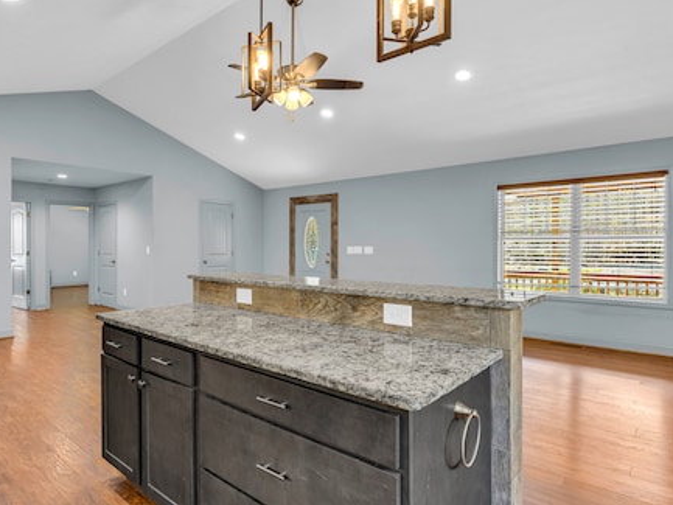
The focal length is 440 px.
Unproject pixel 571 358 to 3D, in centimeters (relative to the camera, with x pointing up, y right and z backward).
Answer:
(-112, 247, -486)

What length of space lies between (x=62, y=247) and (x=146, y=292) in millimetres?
6048

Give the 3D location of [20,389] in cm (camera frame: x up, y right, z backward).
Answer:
(-114, -263, -347)

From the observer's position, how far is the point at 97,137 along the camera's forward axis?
6.07 meters

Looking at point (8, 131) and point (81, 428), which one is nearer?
point (81, 428)

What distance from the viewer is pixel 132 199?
7.31 metres

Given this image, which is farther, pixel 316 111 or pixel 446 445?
pixel 316 111

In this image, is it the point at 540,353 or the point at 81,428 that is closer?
the point at 81,428

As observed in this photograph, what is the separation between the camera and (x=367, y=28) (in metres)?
3.95

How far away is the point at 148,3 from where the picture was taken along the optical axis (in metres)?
3.49

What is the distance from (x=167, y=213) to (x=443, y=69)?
15.9 ft

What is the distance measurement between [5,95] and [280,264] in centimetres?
492

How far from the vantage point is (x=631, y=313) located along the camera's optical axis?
5.10 metres

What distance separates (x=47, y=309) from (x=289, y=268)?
14.4 ft

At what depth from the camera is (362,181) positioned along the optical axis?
7255 mm

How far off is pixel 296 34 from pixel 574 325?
4525 millimetres

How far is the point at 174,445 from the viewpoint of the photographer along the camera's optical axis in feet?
5.88

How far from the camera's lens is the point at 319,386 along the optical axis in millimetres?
1288

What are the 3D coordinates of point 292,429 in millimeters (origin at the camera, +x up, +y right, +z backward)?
(-552, -140, -1362)

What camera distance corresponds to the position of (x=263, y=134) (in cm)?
630

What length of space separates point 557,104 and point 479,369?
4076 mm

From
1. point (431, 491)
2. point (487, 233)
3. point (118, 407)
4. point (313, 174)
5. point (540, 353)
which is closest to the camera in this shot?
point (431, 491)

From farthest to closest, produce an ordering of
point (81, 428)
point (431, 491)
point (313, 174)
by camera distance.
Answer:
point (313, 174) > point (81, 428) > point (431, 491)
